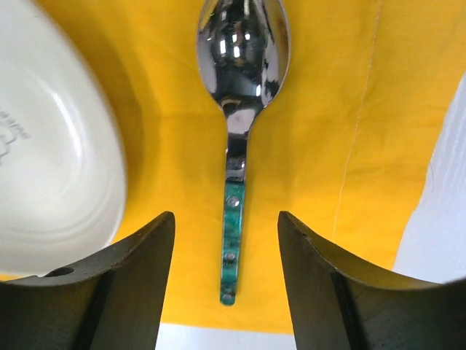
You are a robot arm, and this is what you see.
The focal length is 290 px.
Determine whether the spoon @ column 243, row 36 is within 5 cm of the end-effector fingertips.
No

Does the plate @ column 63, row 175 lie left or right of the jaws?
Left

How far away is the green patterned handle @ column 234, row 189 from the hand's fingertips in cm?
2.1 cm

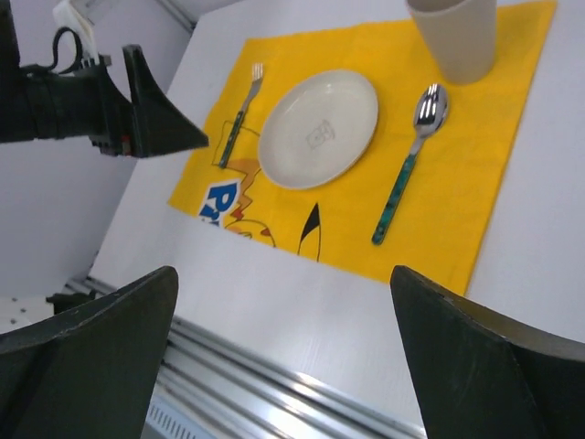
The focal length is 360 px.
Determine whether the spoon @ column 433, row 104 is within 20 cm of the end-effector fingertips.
No

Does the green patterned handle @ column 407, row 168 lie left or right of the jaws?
Right

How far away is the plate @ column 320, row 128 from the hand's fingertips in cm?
43.5 cm

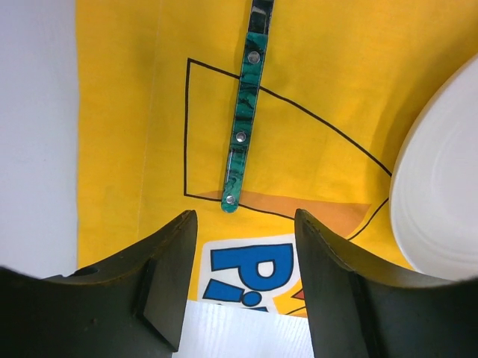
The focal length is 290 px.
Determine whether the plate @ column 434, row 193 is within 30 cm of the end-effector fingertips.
Yes

